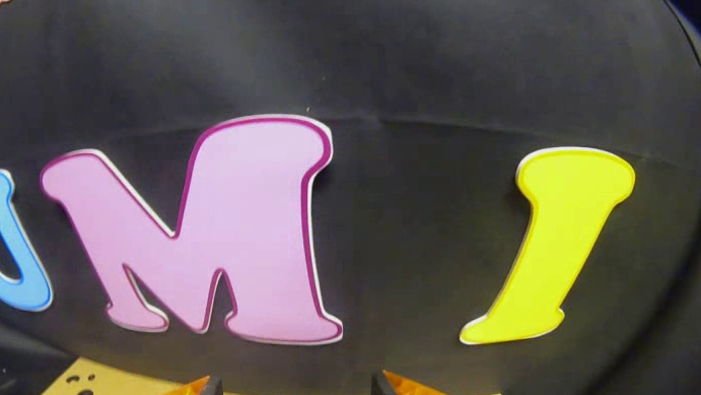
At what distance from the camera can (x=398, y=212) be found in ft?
0.956

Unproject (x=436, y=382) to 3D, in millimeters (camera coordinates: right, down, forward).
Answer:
(152, 318, 435)

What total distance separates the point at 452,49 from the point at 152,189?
30.6 centimetres

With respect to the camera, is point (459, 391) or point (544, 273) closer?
point (544, 273)

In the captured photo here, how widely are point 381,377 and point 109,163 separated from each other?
1.060 feet

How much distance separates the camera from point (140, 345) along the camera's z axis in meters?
0.424

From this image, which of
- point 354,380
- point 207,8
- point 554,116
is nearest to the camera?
point 207,8

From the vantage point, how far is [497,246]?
0.303 meters

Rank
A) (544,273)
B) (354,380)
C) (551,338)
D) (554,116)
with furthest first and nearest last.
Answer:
(354,380), (551,338), (544,273), (554,116)

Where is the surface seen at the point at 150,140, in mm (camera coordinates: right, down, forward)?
(-180, -67, 262)

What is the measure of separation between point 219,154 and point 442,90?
196mm

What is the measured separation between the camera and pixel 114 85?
237 mm

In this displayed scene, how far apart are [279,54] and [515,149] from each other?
213 mm

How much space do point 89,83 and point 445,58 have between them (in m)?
0.324

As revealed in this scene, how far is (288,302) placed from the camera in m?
0.339

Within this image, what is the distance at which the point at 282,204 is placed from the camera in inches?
11.38

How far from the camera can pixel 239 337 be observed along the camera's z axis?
0.377 meters

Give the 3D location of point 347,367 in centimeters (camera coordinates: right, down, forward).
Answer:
(0.5, 26.6, 40.8)

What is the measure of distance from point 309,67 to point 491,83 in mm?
146

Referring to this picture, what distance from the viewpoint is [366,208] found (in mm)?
290

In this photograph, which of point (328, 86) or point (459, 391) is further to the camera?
point (459, 391)

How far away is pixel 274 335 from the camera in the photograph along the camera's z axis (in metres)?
0.368

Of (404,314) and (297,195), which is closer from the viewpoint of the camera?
(297,195)
